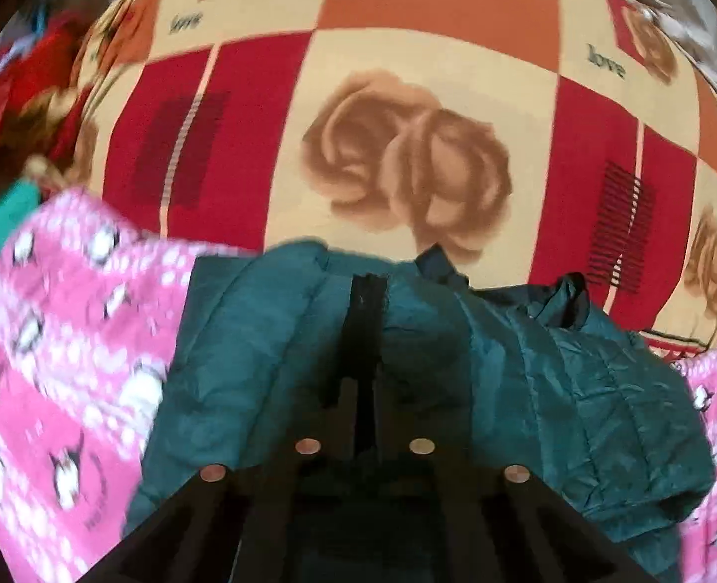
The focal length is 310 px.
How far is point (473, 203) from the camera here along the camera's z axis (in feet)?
0.856

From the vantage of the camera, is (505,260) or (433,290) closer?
(433,290)

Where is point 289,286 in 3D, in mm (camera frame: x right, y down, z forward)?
(-44, -4, 194)

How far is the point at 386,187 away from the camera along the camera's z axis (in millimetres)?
266

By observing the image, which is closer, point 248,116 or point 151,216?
point 248,116

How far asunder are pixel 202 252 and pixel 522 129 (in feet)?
1.086

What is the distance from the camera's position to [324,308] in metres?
0.185

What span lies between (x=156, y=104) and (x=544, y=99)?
44.8 centimetres

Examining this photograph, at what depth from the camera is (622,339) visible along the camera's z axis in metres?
0.234

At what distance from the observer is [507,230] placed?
26.3 cm

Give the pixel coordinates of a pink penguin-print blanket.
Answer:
[68, 352]

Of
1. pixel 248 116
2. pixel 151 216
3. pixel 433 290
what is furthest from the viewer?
pixel 151 216

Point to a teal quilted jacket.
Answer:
(540, 362)

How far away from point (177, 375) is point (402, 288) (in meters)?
0.136

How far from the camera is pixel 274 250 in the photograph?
0.238 m

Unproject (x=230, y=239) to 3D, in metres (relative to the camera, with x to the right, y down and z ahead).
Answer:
(-0.131, -0.054, 0.292)

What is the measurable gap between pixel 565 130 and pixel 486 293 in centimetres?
19.4

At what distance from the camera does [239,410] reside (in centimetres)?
13.3

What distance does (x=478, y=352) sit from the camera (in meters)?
0.155
